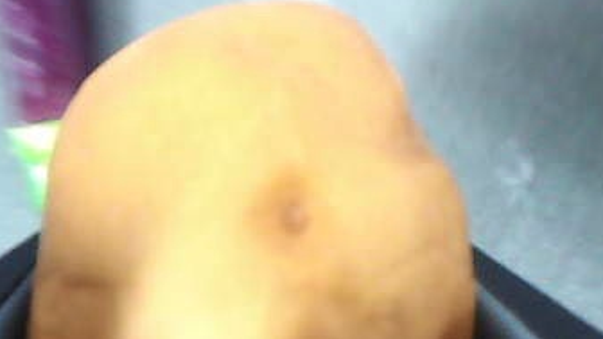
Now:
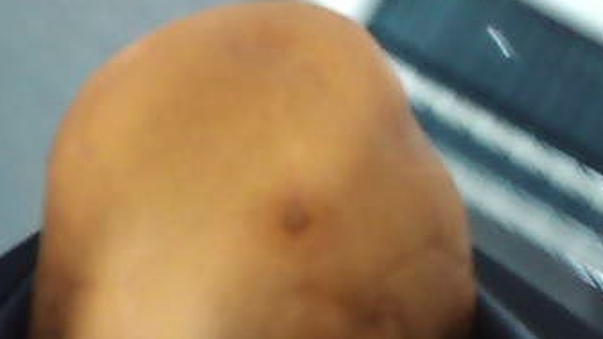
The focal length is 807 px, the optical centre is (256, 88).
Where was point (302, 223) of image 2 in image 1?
moved
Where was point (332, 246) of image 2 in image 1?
moved
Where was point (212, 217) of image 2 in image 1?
moved
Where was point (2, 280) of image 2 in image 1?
on the gripper
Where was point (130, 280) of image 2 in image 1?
moved
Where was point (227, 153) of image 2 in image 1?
moved
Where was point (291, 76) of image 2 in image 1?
moved
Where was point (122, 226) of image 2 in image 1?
moved
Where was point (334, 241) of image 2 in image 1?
moved
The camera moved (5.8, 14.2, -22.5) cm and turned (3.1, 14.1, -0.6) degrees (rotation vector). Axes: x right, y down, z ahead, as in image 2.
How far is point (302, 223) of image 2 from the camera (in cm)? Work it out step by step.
In image 1: it moved, so can't triangulate
Depth by eye ~ 8.4 cm
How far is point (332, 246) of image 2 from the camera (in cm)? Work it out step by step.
In image 1: it moved, so can't triangulate
Depth by eye ~ 8.5 cm
